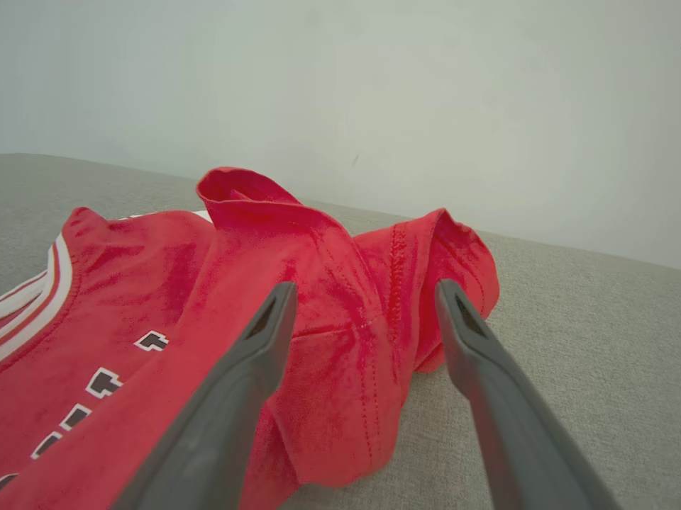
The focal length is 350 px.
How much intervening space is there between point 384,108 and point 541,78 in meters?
0.209

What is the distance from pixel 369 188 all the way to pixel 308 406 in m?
0.471

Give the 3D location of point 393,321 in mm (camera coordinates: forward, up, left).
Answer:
(151, -30, -24)

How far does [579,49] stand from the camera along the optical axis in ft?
1.304

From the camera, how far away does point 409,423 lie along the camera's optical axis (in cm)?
17.6

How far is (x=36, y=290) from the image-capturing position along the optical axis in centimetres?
26.3

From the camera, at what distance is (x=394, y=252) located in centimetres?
15.9

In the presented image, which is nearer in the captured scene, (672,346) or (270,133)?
(672,346)

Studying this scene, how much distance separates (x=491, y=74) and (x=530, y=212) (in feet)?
0.656

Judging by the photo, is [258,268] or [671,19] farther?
[671,19]

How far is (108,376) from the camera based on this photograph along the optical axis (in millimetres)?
193

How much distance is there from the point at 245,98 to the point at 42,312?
0.444m

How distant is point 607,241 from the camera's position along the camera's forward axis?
0.477 m

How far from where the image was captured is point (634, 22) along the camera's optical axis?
0.366 meters

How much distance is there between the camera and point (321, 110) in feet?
1.785

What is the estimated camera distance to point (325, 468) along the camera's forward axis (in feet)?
0.443

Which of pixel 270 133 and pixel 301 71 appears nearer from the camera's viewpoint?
pixel 301 71

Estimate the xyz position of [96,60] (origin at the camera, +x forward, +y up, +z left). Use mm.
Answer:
(632, 324, 406)

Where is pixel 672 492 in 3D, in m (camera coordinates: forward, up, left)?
(0.140, -0.119, -0.166)

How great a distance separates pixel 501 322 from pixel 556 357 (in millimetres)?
43

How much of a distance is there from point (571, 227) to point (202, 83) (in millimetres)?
613

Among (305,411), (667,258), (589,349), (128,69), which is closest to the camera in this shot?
(305,411)

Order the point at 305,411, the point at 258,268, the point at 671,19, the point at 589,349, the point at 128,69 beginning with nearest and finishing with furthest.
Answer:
the point at 305,411 → the point at 258,268 → the point at 589,349 → the point at 671,19 → the point at 128,69
